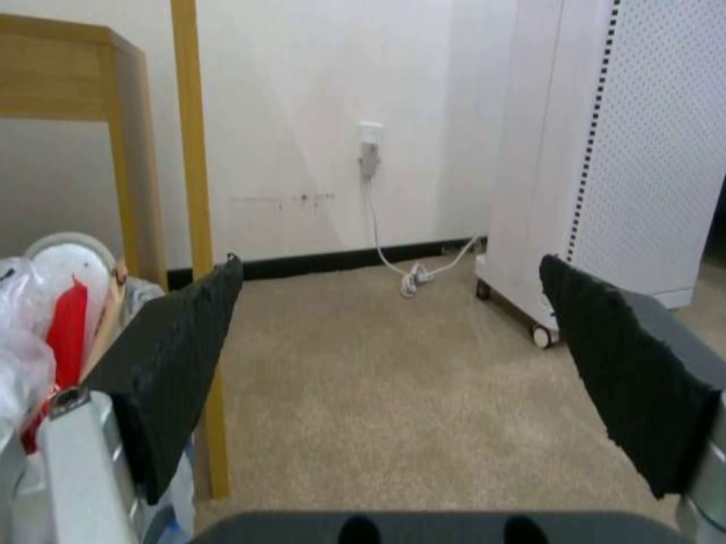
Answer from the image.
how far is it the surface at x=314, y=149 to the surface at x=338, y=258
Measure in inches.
11.3 in
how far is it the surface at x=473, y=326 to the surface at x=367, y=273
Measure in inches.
16.0 in
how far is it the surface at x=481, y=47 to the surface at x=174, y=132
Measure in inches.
40.5 in
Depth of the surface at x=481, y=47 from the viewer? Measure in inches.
50.8 in
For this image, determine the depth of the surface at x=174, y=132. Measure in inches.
39.8 in
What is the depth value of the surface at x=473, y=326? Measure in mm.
1005 mm
